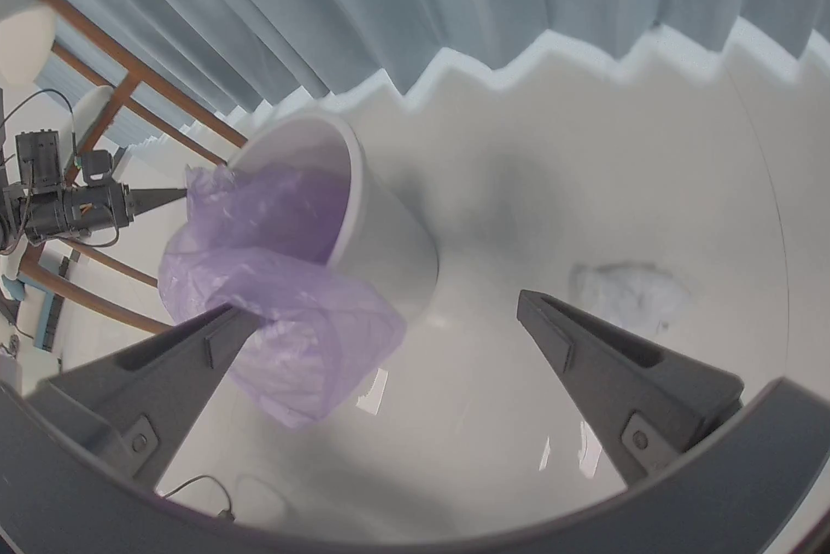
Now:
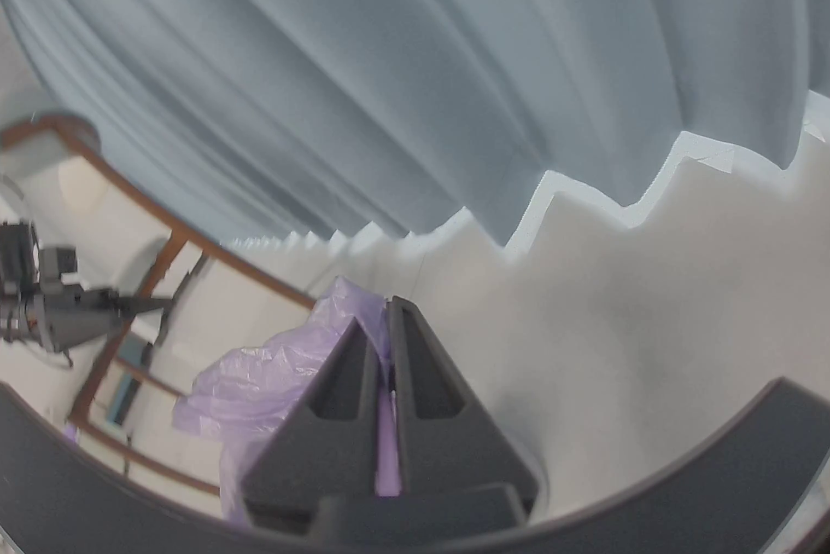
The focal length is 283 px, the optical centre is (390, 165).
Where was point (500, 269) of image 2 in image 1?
[405, 121]
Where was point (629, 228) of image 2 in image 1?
[498, 88]
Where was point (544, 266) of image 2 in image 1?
[434, 112]
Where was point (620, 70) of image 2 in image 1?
out of view
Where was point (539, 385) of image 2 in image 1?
[427, 187]
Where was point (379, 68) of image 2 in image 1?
out of view
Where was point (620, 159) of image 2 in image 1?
[491, 30]
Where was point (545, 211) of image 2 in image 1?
[439, 78]
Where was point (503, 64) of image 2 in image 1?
out of view
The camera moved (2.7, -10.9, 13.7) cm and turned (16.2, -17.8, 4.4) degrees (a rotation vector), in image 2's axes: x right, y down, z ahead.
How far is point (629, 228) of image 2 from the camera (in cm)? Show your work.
Same point in image 1: (498, 88)
Lens distortion: too large to triangulate
Depth ≈ 29.6 cm
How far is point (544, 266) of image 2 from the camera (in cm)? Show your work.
Same point in image 1: (434, 112)
Lens distortion: too large to triangulate
Depth ≈ 36.0 cm
